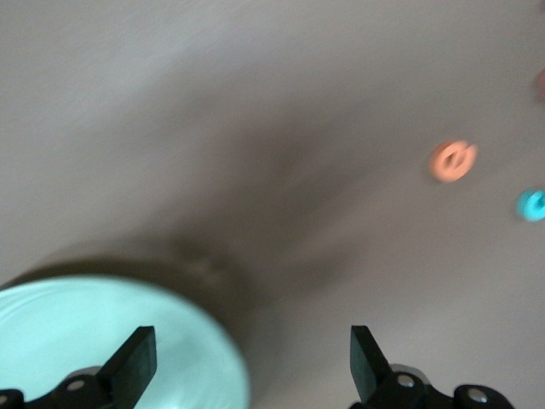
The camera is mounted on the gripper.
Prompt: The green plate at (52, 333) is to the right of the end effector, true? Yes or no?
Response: no

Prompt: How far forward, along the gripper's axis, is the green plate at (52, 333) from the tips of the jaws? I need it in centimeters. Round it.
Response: 4cm more.

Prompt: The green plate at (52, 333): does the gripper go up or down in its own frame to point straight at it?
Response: The gripper should go down.

